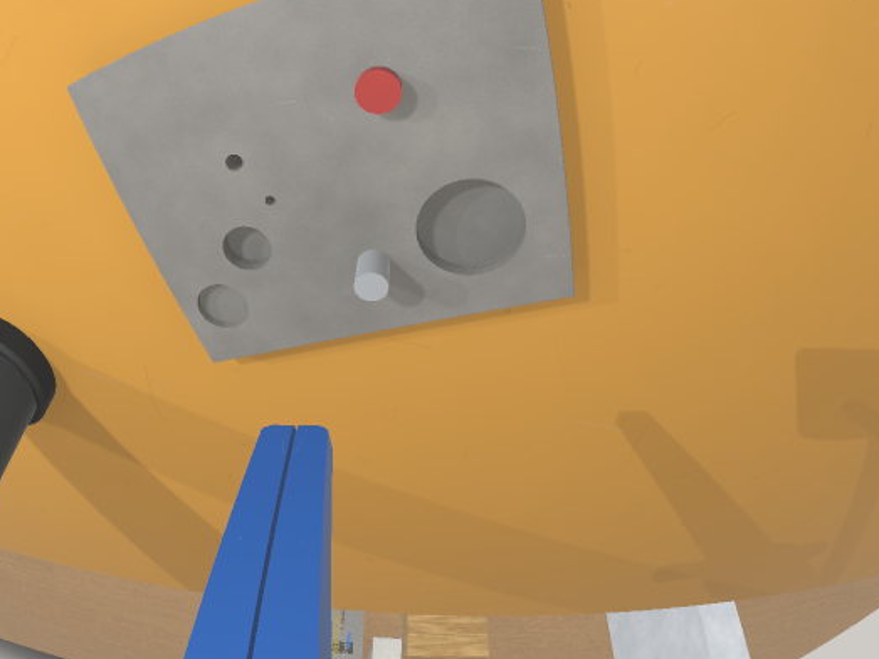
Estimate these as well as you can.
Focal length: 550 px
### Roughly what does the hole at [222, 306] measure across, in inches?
1

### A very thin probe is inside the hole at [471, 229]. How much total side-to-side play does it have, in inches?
2

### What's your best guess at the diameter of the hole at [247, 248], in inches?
1

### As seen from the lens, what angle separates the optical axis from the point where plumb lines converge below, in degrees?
39

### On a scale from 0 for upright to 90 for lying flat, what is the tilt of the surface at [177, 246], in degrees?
90

